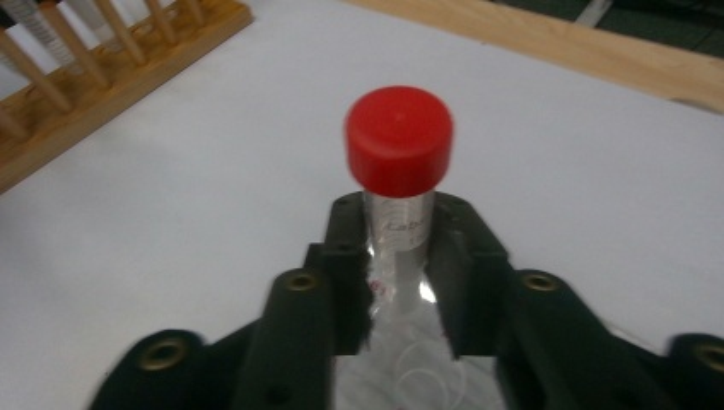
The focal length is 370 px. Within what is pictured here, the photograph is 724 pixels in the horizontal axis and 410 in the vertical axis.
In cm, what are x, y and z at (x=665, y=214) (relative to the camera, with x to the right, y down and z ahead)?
(16.0, 0.5, 19.4)

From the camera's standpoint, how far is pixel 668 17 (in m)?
1.339

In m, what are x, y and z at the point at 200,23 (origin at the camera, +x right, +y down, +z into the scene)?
(-0.130, -0.147, 0.300)

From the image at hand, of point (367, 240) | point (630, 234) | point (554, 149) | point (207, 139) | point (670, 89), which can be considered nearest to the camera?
point (367, 240)

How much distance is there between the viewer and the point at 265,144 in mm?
244

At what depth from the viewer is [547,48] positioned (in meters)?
0.311

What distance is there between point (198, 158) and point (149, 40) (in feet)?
0.432

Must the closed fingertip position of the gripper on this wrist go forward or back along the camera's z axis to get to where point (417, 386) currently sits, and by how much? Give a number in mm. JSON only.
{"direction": "forward", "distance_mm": 40}

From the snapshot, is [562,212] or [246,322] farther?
[562,212]

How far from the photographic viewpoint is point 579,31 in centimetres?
32.2

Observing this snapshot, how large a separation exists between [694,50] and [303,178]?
159.8cm

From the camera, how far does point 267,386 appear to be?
1.94 inches

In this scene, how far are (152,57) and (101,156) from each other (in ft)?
0.292

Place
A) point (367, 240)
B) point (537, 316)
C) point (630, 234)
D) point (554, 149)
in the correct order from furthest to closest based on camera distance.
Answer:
point (554, 149), point (630, 234), point (367, 240), point (537, 316)

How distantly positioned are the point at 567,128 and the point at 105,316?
0.282 meters

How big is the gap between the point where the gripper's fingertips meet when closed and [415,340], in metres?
0.074

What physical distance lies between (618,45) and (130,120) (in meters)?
0.391

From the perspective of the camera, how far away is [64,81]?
27.1 cm

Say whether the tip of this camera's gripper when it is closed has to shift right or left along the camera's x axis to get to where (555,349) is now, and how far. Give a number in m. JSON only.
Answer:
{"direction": "right", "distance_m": 0.020}

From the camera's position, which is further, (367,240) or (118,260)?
(118,260)

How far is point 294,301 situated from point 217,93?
0.252 m

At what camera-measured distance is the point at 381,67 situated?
11.06 inches

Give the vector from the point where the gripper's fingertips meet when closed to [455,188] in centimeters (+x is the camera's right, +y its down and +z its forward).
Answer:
(4.5, -1.6, 10.0)

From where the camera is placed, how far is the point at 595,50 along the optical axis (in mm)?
306

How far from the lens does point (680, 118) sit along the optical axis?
231 mm

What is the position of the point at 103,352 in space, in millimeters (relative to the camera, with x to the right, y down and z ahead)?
(-121, 70, 173)
